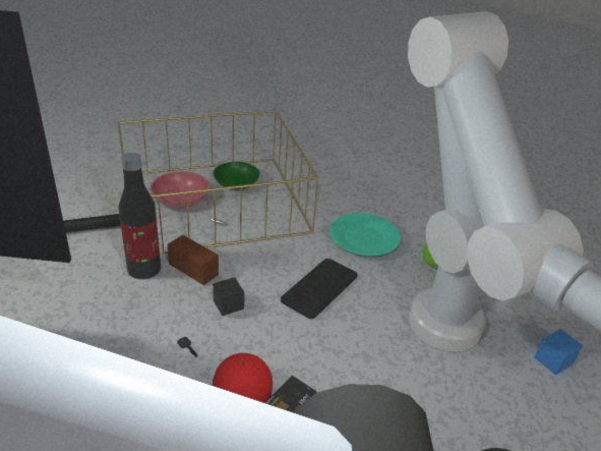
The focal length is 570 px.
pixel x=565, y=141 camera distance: 159 centimetres.
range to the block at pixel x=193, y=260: 100 centimetres.
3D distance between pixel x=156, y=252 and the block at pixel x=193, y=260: 7 centimetres.
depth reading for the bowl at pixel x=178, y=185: 125 centimetres.
